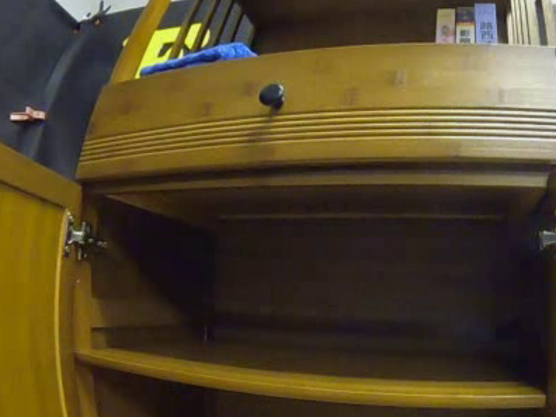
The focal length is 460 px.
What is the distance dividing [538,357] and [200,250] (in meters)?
0.626

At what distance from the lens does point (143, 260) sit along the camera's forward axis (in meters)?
0.671

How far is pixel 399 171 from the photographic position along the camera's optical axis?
405 millimetres

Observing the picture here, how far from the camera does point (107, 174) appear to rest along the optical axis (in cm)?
53.0

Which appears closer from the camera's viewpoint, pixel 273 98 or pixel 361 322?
pixel 273 98

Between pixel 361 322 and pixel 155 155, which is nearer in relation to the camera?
pixel 155 155

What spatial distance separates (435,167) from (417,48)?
0.160 meters

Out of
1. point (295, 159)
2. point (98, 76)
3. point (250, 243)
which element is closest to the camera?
point (295, 159)

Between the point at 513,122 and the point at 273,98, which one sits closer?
the point at 513,122

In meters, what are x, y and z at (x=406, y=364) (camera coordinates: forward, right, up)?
(0.538, 0.159, -0.232)

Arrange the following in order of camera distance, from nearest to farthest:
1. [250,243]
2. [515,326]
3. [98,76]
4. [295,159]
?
[295,159]
[515,326]
[250,243]
[98,76]

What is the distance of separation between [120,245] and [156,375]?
238 millimetres

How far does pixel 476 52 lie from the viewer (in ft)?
1.341

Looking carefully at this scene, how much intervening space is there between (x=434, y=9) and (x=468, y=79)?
59.9 centimetres

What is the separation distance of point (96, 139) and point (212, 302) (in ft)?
1.404

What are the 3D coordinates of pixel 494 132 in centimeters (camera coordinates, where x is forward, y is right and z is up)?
(36.9, 19.1, 8.3)

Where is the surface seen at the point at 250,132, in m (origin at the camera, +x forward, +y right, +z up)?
(0.469, -0.032, 0.089)

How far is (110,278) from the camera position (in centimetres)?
59.2

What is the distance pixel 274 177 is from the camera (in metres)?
0.456

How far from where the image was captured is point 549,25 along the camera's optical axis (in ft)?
1.313

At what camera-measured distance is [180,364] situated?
48.9 cm

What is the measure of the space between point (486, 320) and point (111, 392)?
0.600 meters

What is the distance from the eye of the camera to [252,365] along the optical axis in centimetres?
50.8
